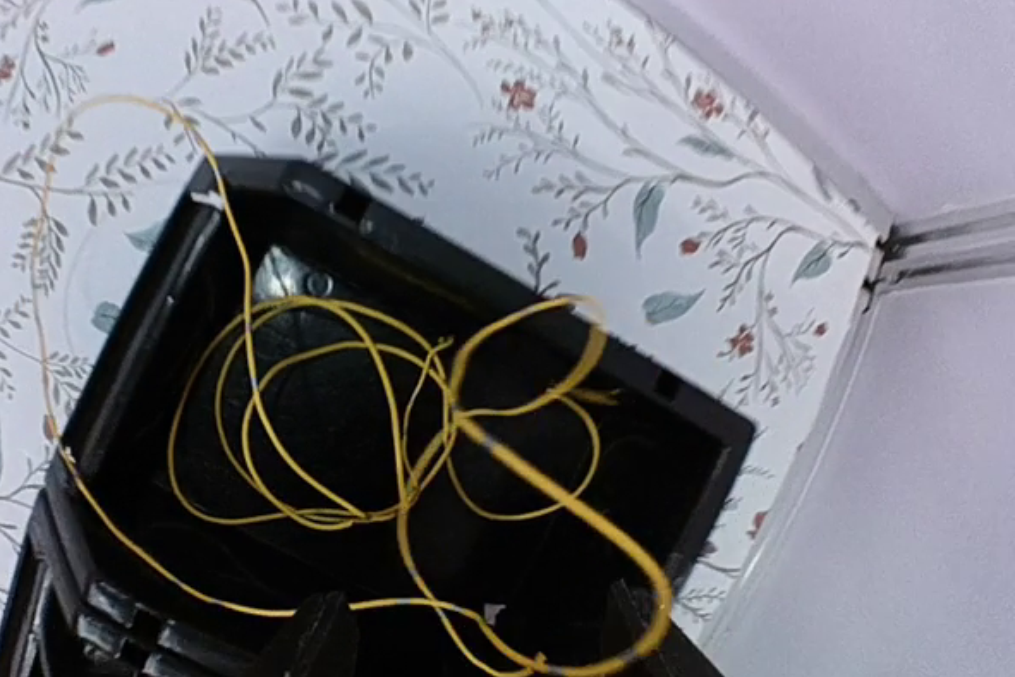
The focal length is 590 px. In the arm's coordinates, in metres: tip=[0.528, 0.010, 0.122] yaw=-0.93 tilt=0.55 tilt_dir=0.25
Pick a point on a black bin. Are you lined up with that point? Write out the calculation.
Black bin: at (431, 246)
Going straight down, the gripper lands at: (403, 489)
Error right in the picture ≈ 0.002 m
Error up in the picture ≈ 0.072 m
Picture right, in the arm's axes = (cos(yaw), sin(yaw)) = (cos(-0.93), sin(-0.93)) = (0.598, -0.802)
Picture up, in the arm's axes = (-sin(yaw), cos(yaw)) = (0.802, 0.598)
Move = error right × picture right + error up × picture up = 0.002 × (0.598, -0.802) + 0.072 × (0.802, 0.598) = (0.059, 0.041) m
Goal = tip + move = (0.528, 0.010) + (0.059, 0.041) = (0.587, 0.051) m
Length of the move = √(0.059² + 0.041²) = 0.072 m
Lined up (within 0.02 m)? 0.072 ≥ 0.02, so no
